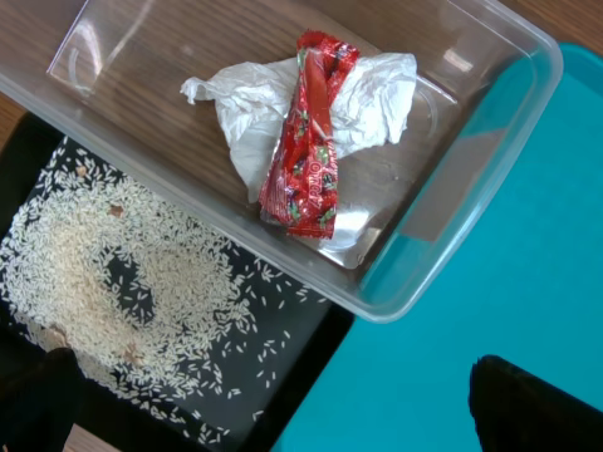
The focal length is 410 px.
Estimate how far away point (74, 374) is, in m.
0.094
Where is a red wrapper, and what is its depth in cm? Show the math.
Position in the image: (299, 187)
Opposite edges: (293, 233), (322, 33)
Span in the image = √((322 − 293)² + (233 − 33)²) = 202 px
Real span ≈ 13.2 cm
Distance = focal length × real span / span in the image = 410 × 13.2 / 202 = 26.8 cm
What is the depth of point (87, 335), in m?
0.322
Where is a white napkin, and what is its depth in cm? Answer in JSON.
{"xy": [249, 89], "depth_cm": 26.0}
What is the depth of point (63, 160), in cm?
31.4
